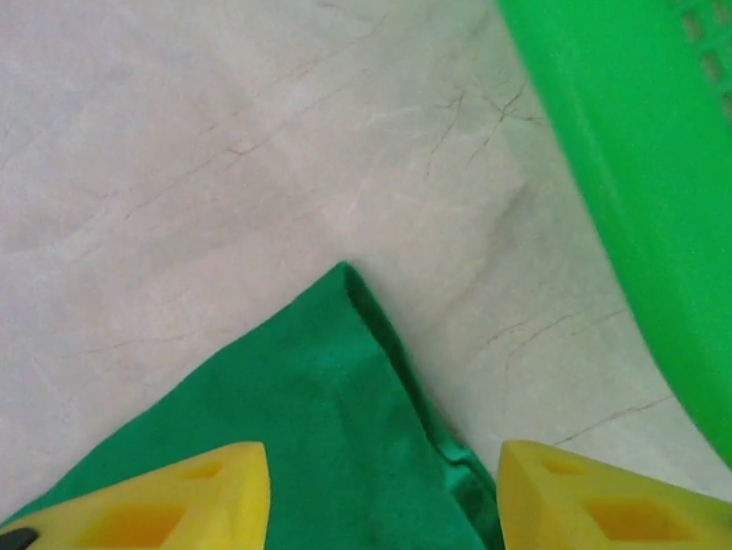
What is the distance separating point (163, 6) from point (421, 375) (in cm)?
15.1

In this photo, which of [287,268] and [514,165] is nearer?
[514,165]

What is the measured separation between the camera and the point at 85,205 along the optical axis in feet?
0.653

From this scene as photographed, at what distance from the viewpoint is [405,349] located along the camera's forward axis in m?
0.169

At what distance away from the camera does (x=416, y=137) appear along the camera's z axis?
0.162 meters

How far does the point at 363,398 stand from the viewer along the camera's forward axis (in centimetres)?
17.3

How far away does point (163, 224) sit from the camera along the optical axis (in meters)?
0.190

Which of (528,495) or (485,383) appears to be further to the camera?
(485,383)

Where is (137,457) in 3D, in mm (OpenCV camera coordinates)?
(-85, 68, 201)

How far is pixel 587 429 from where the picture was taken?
0.156 m

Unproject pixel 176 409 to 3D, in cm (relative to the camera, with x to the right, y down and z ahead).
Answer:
(-6.8, 4.8, 19.5)

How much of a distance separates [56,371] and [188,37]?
0.135m

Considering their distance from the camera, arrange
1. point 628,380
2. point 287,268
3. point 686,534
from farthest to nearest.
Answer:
point 287,268, point 628,380, point 686,534

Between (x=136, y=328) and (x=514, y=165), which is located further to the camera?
(x=136, y=328)

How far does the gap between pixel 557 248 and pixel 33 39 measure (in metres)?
0.201

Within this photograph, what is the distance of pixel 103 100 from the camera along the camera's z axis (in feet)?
0.632

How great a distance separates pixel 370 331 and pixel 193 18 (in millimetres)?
120

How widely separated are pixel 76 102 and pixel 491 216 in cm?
15.5

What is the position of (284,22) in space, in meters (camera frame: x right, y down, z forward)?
(-0.026, -0.081, 0.171)

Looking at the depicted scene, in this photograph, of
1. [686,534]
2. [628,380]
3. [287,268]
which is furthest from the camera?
[287,268]

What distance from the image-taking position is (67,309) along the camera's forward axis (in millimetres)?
206

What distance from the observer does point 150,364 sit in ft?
0.647

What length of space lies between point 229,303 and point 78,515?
0.120 meters
